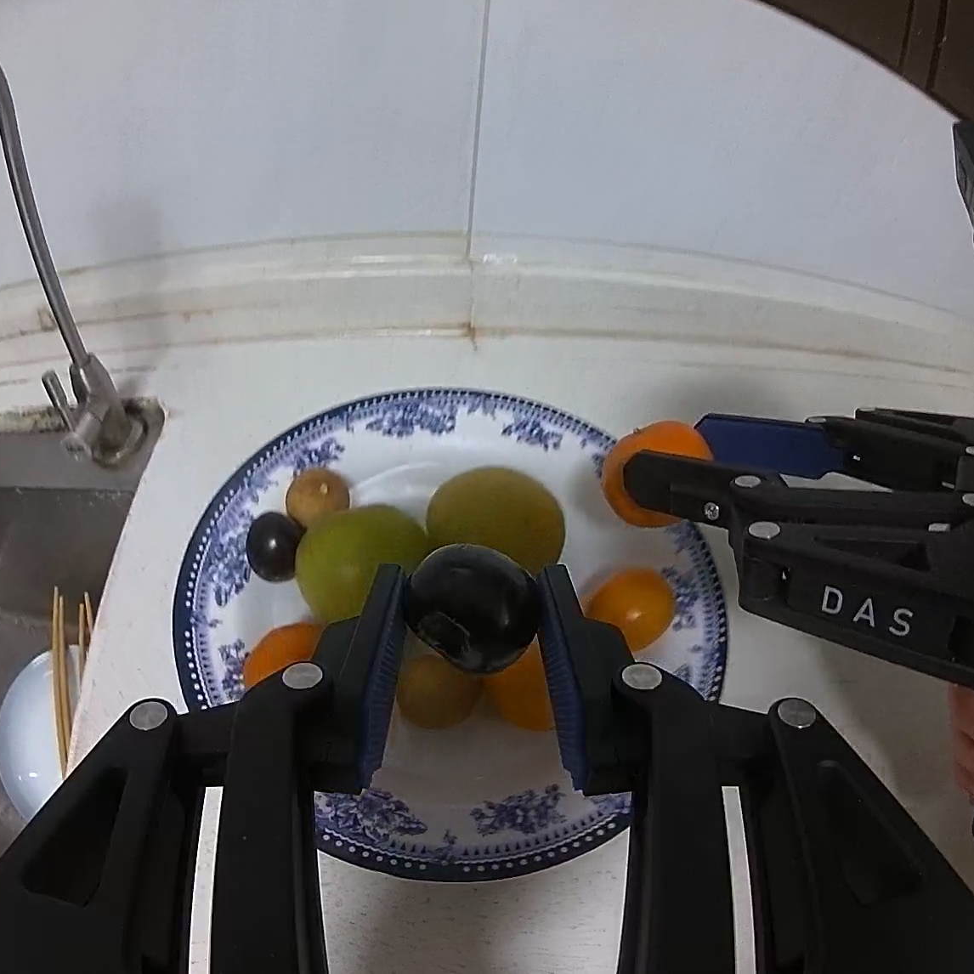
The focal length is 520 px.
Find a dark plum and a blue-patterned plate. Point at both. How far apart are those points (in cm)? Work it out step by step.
Dark plum: at (472, 608), depth ≈ 10.6 cm
Blue-patterned plate: at (391, 846), depth ≈ 12.3 cm
Offset in the image plane ≈ 9.0 cm
Depth offset = 12.3 - 10.6 = 1.7 cm
Straight-line distance = √(offset in the image plane² + depth offset²) = √(9.0² + 1.7²) = 9.2 cm
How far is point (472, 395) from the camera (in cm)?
26.8
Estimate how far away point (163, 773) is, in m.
0.053
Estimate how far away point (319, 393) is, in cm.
28.4
